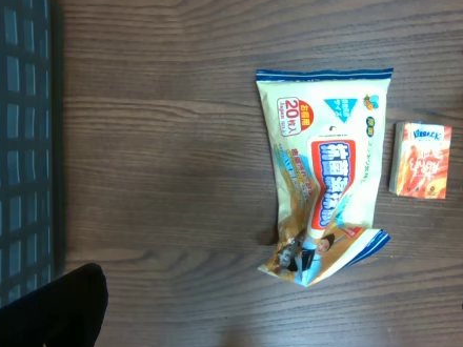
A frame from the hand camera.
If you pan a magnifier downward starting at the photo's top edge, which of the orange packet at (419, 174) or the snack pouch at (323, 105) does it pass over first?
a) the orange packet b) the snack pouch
b
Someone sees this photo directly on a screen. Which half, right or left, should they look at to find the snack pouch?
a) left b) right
b
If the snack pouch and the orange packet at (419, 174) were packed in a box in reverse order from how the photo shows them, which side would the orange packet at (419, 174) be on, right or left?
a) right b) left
b
